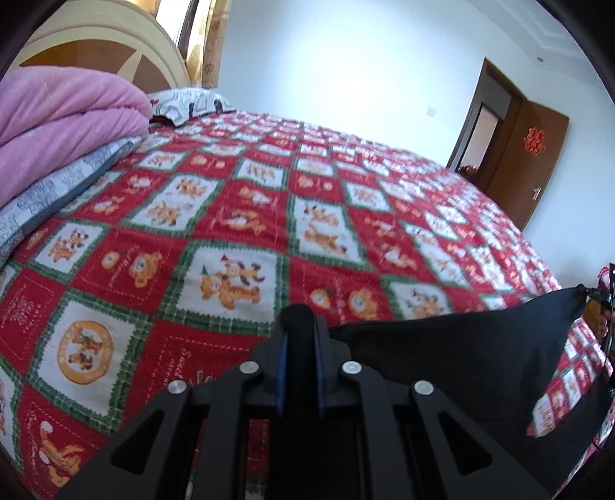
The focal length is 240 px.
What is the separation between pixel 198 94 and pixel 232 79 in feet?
4.30

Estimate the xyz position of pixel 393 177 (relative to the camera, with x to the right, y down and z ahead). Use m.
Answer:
(0.267, -0.244, 0.608)

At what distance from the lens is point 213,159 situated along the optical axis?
14.92 inches

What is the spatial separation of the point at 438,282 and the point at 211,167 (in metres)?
0.38

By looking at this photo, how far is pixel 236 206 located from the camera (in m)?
0.28

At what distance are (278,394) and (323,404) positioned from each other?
15mm

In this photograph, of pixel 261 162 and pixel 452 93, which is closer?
pixel 261 162

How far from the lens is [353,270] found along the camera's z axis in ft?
0.78

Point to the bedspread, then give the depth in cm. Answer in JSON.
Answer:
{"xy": [246, 215], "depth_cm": 26.3}

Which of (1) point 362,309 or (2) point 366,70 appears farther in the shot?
(2) point 366,70

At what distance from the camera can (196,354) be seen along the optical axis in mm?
131

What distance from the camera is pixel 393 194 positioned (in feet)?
1.52

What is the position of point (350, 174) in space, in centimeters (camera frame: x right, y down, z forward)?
(11.0, -19.2, 48.4)

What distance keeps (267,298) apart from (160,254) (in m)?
0.11

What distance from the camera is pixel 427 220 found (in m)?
0.44

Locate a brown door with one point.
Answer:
(538, 162)

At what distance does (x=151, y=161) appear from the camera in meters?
0.34

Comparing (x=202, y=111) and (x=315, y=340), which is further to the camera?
(x=202, y=111)

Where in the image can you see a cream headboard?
[115,46]

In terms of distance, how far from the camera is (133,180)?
0.924ft
